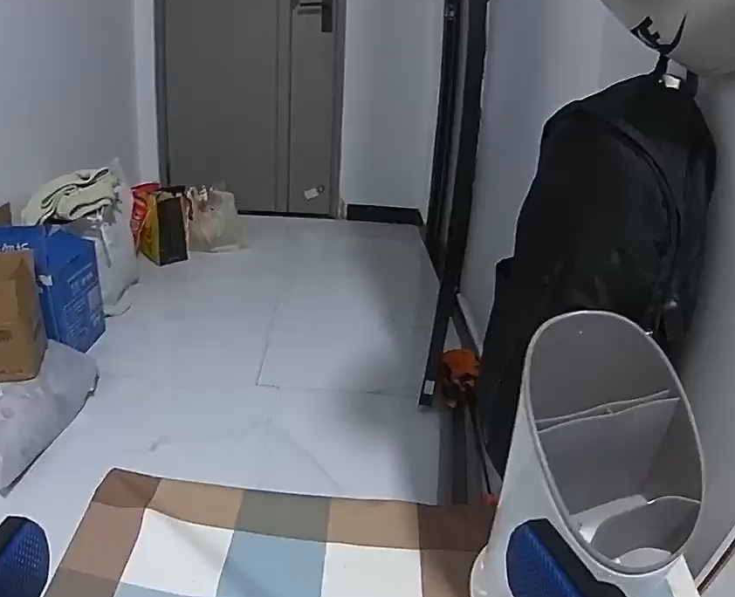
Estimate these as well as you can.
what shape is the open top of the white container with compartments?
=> Slanted oval
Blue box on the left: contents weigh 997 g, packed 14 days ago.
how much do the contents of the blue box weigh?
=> 997 g
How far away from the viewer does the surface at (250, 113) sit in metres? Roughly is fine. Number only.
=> 2.3
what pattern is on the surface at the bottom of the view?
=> Checkered, with brown, white and blue squares
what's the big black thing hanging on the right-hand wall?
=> It's a backpack.
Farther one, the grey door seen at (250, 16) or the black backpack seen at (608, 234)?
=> grey door
